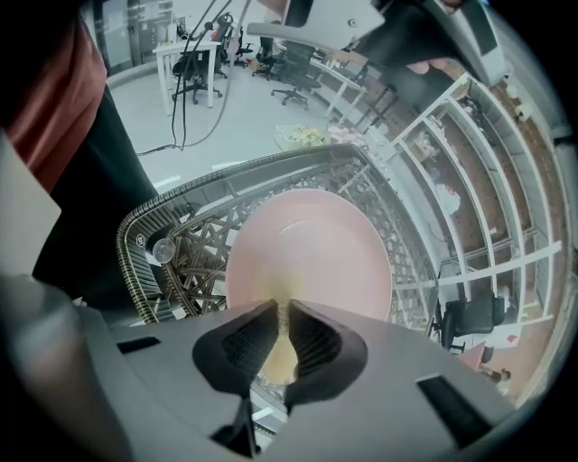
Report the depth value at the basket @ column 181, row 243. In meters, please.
Depth: 0.150 m.
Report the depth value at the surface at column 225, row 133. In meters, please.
Depth: 1.093 m.
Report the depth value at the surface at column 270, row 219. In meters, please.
Depth: 0.131 m.
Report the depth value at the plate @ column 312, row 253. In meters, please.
Depth: 0.144 m.
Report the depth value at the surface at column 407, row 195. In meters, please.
Depth: 1.693 m.
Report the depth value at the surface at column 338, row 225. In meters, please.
Depth: 0.154 m.
